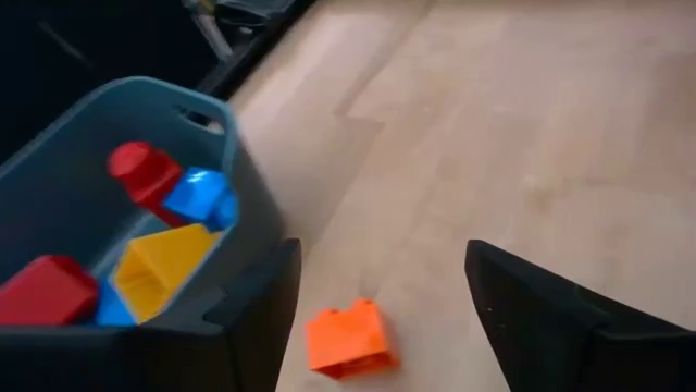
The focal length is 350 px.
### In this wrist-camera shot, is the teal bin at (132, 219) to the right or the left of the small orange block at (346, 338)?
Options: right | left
left

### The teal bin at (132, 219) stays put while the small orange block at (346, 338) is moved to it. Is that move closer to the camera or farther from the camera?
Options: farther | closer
farther

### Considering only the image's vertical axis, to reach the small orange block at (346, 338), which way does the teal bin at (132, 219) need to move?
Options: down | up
down

